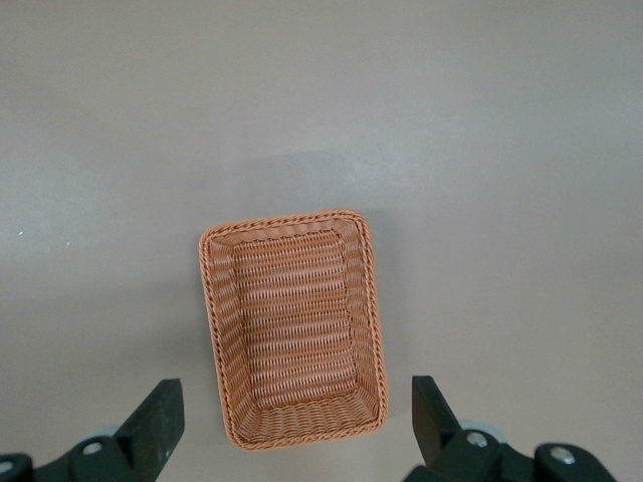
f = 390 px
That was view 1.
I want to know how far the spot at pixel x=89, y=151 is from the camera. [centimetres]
58 centimeters.
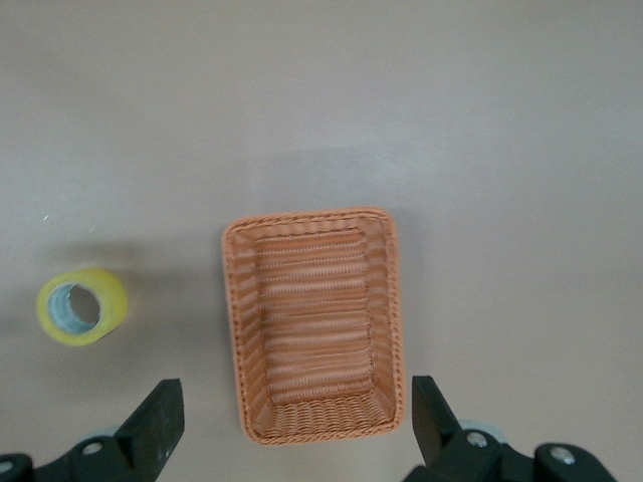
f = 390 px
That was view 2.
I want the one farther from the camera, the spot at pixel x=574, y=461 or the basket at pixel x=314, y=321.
The basket at pixel x=314, y=321.
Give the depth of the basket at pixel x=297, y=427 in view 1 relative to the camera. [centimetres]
60 centimeters.
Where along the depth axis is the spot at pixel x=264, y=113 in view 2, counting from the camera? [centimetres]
58 centimeters.
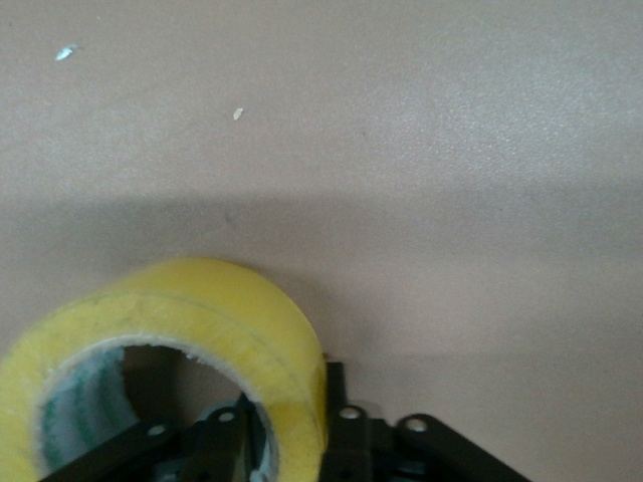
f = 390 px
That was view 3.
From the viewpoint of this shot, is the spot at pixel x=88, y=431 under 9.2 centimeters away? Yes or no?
No.
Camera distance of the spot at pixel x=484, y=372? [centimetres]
15 centimeters.
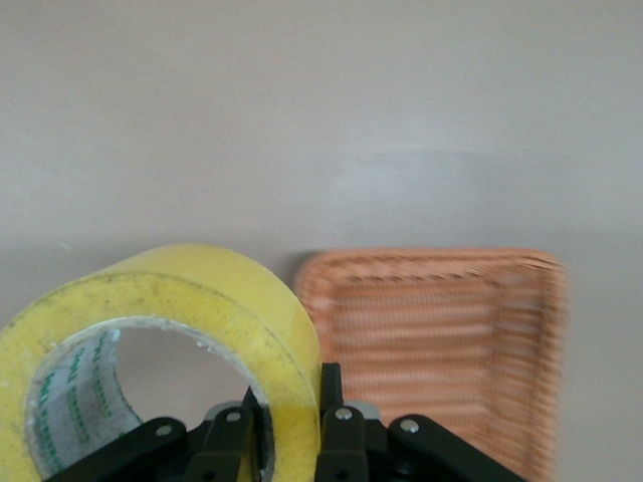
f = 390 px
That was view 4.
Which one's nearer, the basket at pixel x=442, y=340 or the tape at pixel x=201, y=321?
The tape.
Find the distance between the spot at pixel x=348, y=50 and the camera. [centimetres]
36 centimeters.
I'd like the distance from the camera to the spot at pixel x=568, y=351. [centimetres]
42 centimeters.
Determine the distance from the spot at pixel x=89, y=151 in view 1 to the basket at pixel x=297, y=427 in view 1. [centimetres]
53 centimeters.
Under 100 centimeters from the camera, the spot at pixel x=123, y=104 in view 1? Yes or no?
Yes.
